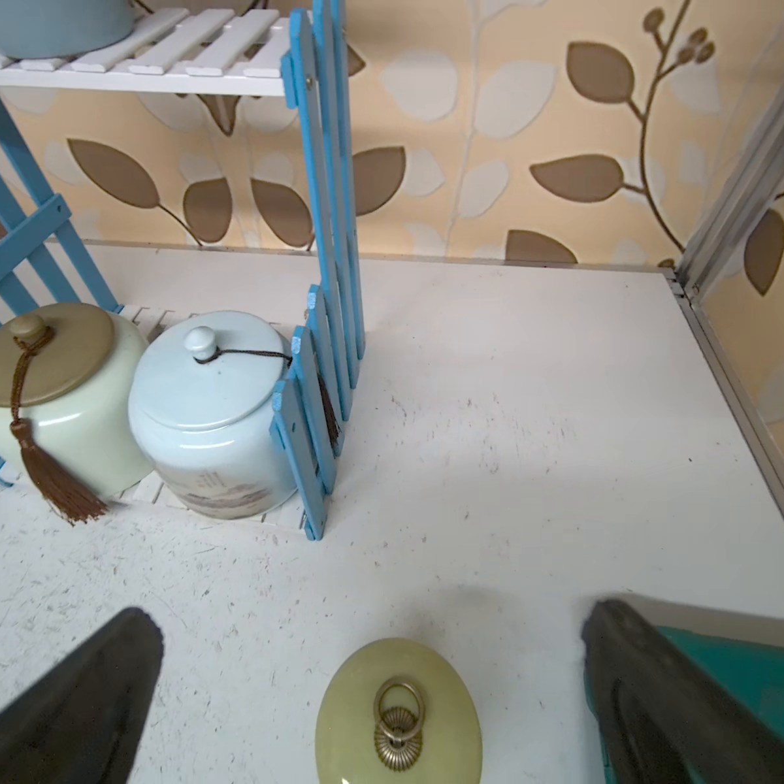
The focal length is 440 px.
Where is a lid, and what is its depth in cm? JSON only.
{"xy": [68, 360], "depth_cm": 30.9}
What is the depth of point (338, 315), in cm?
34.1
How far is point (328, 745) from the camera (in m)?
0.206
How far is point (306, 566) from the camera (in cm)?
34.5
